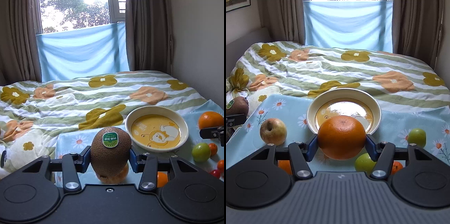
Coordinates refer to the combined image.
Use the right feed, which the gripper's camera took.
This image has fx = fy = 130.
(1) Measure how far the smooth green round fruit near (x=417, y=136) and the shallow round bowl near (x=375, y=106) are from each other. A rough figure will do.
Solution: Approx. 14 cm
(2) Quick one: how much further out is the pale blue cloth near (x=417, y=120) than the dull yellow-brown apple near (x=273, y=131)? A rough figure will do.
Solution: Approx. 6 cm
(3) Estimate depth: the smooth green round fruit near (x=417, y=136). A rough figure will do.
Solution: Approx. 25 cm
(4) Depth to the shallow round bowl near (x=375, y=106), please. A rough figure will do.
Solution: Approx. 35 cm
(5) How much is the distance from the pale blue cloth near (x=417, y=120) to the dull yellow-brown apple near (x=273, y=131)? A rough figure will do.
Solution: Approx. 40 cm
